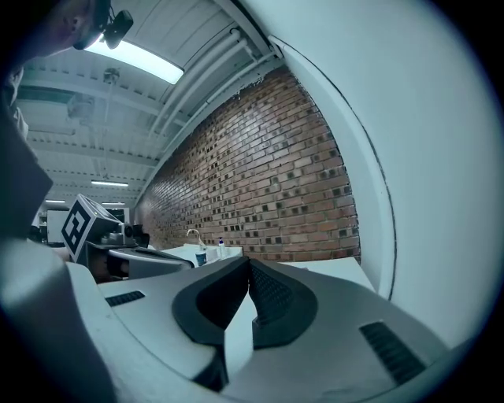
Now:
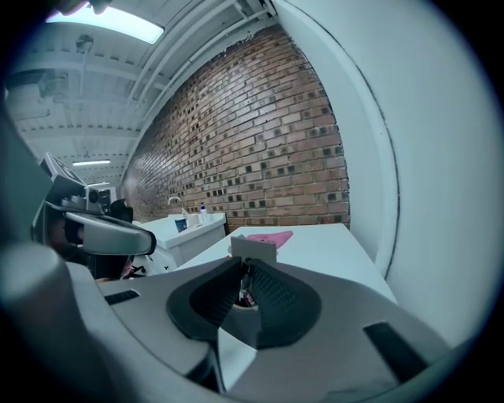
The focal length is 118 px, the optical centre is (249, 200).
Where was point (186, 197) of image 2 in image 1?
[203, 229]
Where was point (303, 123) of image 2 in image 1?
[314, 167]
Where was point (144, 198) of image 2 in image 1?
[159, 224]
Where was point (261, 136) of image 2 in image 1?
[275, 178]
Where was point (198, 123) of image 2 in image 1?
[216, 162]
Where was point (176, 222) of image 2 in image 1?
[197, 256]
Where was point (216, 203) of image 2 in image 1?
[234, 237]
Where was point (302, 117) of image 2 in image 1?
[312, 161]
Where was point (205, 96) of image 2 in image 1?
[223, 137]
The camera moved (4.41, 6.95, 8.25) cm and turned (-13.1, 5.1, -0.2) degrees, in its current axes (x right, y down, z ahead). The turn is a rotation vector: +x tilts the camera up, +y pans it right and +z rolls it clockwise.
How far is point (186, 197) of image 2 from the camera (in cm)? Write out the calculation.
In image 1: (203, 229)
Lens distortion: too large to triangulate
Estimated depth ≈ 118.0 cm
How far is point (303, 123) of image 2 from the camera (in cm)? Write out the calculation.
In image 1: (314, 167)
Lens distortion: too large to triangulate
Estimated depth ≈ 57.5 cm
